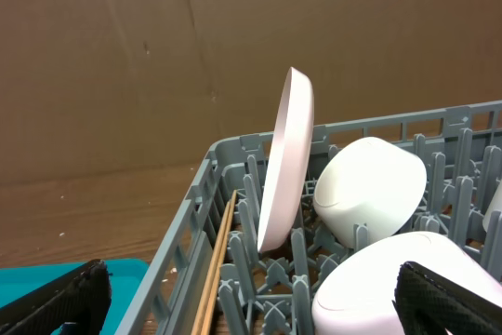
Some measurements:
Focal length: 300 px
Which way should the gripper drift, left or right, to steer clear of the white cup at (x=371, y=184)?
left
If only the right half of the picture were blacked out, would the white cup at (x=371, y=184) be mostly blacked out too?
yes
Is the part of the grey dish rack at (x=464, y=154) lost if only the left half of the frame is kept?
yes
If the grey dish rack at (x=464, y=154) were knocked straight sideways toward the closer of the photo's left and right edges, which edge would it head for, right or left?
right
